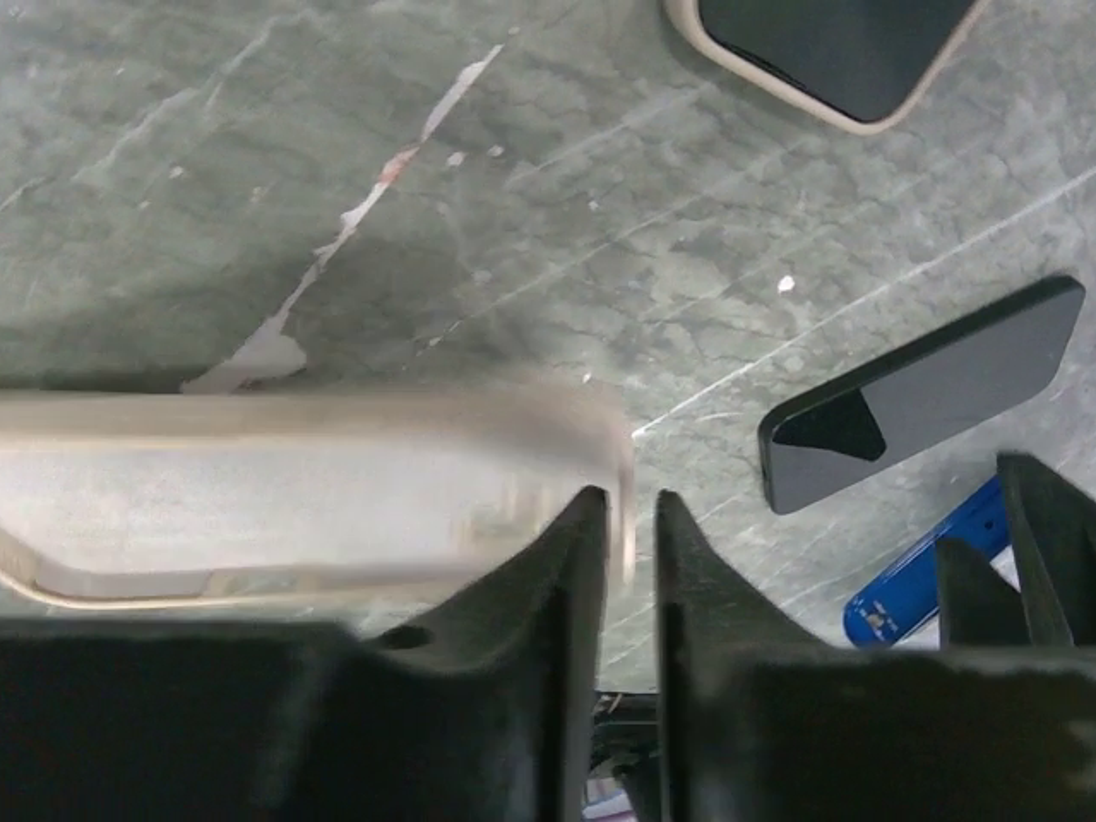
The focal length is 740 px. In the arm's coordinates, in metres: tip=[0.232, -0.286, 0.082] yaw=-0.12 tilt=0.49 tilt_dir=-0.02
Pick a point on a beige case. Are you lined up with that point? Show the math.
Beige case: pixel (125, 500)
Going straight down, the gripper lands at: (510, 299)
Gap right in the image ≈ -0.100 m
Gap up in the image ≈ -0.020 m
Image right, in the arm's axes = (cos(yaw), sin(yaw)) = (cos(-0.12), sin(-0.12)) = (0.993, -0.120)
Image up, in the arm's axes = (-sin(yaw), cos(yaw)) = (0.120, 0.993)
Move = gap right × image right + gap up × image up = -0.100 × (0.993, -0.120) + (-0.020) × (0.120, 0.993) = (-0.102, -0.008) m
Target = tip + move = (0.232, -0.286) + (-0.102, -0.008) = (0.130, -0.294) m
Length of the move = √((-0.102)² + (-0.008)²) = 0.102 m
Lined up (within 0.02 m)? 0.102 ≥ 0.02, so no
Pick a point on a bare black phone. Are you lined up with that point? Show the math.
Bare black phone: pixel (982, 363)
Going straight down, the gripper lands at: (510, 299)
Gap right in the image ≈ 0.188 m
Gap up in the image ≈ -0.092 m
Image right, in the arm's axes = (cos(yaw), sin(yaw)) = (cos(-0.12), sin(-0.12)) = (0.993, -0.120)
Image up, in the arm's axes = (-sin(yaw), cos(yaw)) = (0.120, 0.993)
Move = gap right × image right + gap up × image up = 0.188 × (0.993, -0.120) + (-0.092) × (0.120, 0.993) = (0.176, -0.114) m
Target = tip + move = (0.232, -0.286) + (0.176, -0.114) = (0.408, -0.400) m
Length of the move = √(0.176² + (-0.114)²) = 0.210 m
Lined up (within 0.02 m)? 0.210 ≥ 0.02, so no
